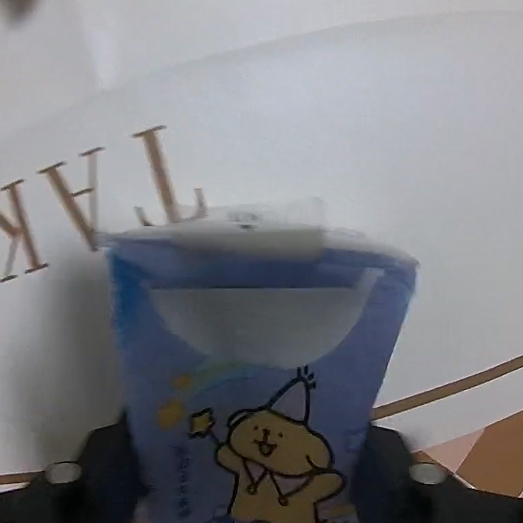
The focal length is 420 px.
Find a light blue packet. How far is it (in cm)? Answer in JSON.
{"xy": [256, 337], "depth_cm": 7.9}
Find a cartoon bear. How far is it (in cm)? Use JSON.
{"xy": [282, 462], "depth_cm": 8.6}
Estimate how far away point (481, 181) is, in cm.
8.1
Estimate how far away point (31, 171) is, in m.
0.079
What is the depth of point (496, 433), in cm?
9.6
